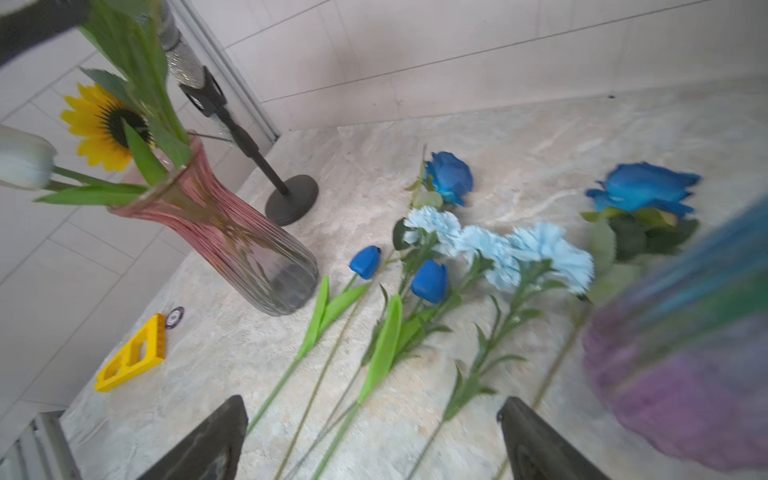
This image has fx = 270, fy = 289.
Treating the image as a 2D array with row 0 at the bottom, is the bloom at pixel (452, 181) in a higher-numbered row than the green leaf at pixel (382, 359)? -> yes
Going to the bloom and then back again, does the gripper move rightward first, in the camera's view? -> yes
